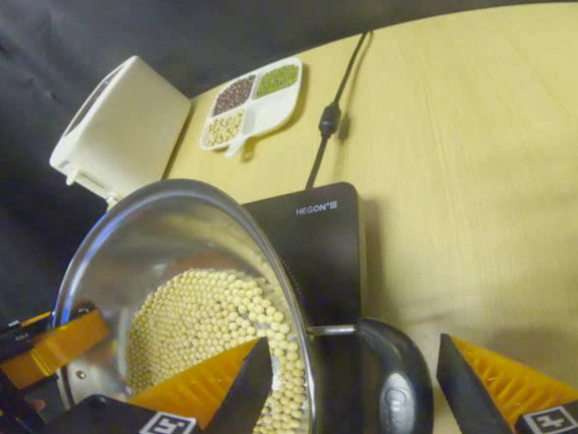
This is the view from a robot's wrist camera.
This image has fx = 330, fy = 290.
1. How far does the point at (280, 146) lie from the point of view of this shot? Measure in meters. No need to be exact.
about 0.31 m
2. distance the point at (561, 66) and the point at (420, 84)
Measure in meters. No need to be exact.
about 0.14 m
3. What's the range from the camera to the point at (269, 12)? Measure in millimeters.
about 414 mm
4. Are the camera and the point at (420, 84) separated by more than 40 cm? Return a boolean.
false
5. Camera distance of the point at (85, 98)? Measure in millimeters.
about 468 mm
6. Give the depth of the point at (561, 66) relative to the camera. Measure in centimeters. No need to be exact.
about 18 cm
